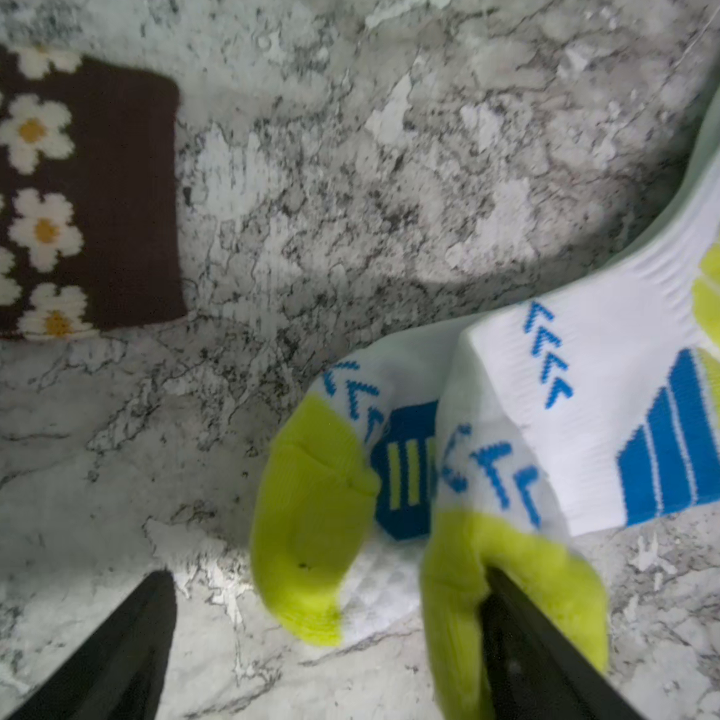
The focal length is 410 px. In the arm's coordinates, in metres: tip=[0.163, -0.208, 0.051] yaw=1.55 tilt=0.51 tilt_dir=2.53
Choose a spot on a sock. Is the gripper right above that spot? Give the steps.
Sock: at (335, 590)
Spot straight below the gripper: (300, 554)
Offset right in the image: about 0.011 m
Offset up in the image: about -0.013 m
Image right, in the arm's axes = (cos(yaw), sin(yaw)) = (cos(1.55), sin(1.55)) = (0.021, 1.000)
Image up, in the arm's axes = (-sin(yaw), cos(yaw)) = (-1.000, 0.021)
Move = offset right * image right + offset up * image up = 0.011 * (0.021, 1.000) + (-0.013) * (-1.000, 0.021) = (0.013, 0.011) m
New position = tip + move = (0.163, -0.208) + (0.013, 0.011) = (0.176, -0.197) m
Distance to move = sqrt(0.013^2 + 0.011^2) = 0.017 m
Lined up (within 0.02 m)? 0.017 < 0.02, so yes
